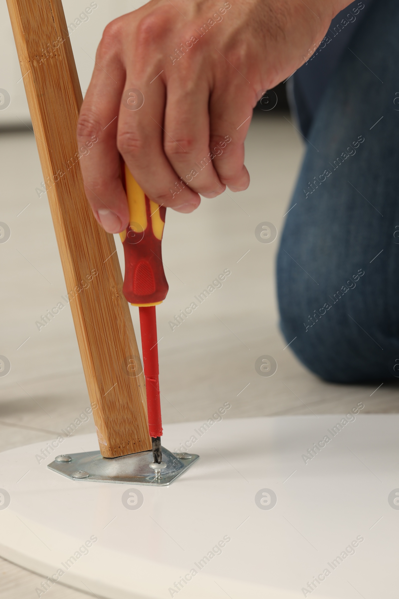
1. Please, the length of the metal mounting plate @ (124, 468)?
about 7.6 centimetres
